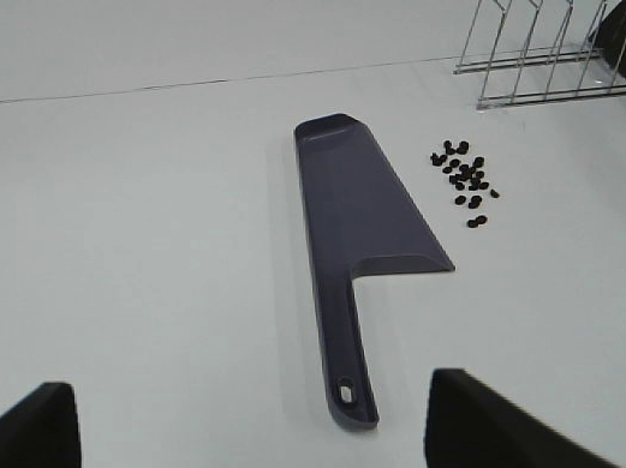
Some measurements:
**Question:** In gripper-forward terms, how far away is the dustpan from the tips (inches)?
**Answer:** 14 in

**Question:** Must the end effector translate rightward to align with the dustpan?
**Answer:** Yes

